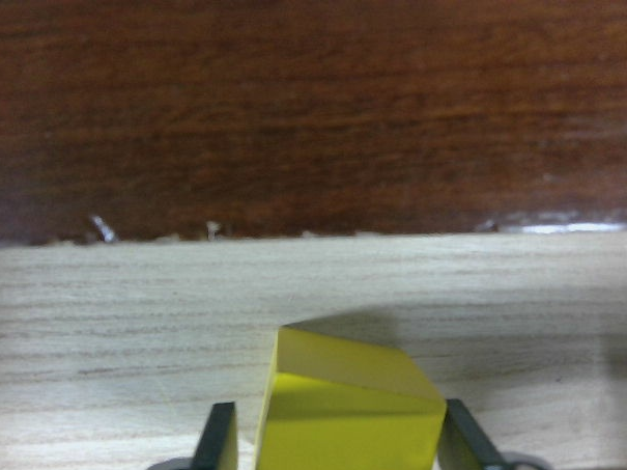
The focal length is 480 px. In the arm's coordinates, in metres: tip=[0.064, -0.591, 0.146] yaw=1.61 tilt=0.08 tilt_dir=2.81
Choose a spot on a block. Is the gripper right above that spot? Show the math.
Block: pixel (351, 422)
Going straight down, the gripper lands at: (335, 423)
Gap right in the picture ≈ 0.002 m
Gap up in the picture ≈ 0.011 m
Picture right, in the arm's axes = (cos(yaw), sin(yaw)) = (cos(1.61), sin(1.61)) = (-0.039, 0.999)
Picture up, in the arm's axes = (-sin(yaw), cos(yaw)) = (-0.999, -0.039)
Move = gap right · picture right + gap up · picture up = 0.002 · (-0.039, 0.999) + 0.011 · (-0.999, -0.039) = (-0.011, 0.002) m
Target = tip + move = (0.064, -0.591) + (-0.011, 0.002) = (0.053, -0.589) m
Length of the move = √((-0.011)² + 0.002²) = 0.011 m
Lined up (within 0.02 m)? 0.011 < 0.02, so yes
